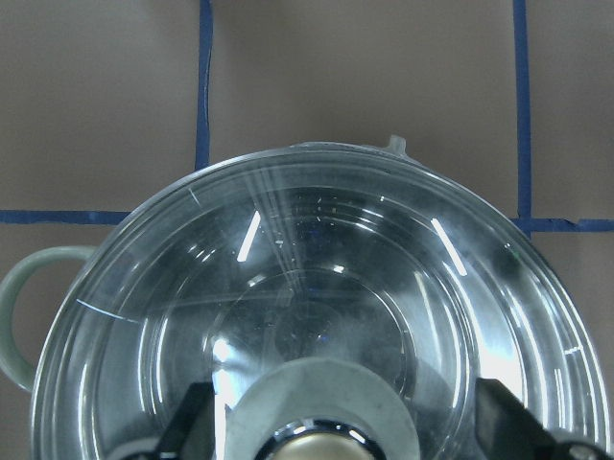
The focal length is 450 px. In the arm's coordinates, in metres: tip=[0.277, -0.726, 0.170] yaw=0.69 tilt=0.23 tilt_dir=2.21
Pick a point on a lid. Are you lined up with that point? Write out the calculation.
Lid: at (336, 253)
Going straight down, the gripper lands at: (341, 390)
Error right in the image ≈ 0.007 m
Error up in the image ≈ 0.057 m
Image right, in the arm's axes = (cos(yaw), sin(yaw)) = (cos(0.69), sin(0.69)) = (0.771, 0.637)
Image up, in the arm's axes = (-sin(yaw), cos(yaw)) = (-0.637, 0.771)
Move = error right × image right + error up × image up = 0.007 × (0.771, 0.637) + 0.057 × (-0.637, 0.771) = (-0.031, 0.048) m
New position = tip + move = (0.277, -0.726) + (-0.031, 0.048) = (0.246, -0.678) m
Length of the move = √((-0.031)² + 0.048²) = 0.057 m
Lined up (within 0.02 m)? 0.057 ≥ 0.02, so no
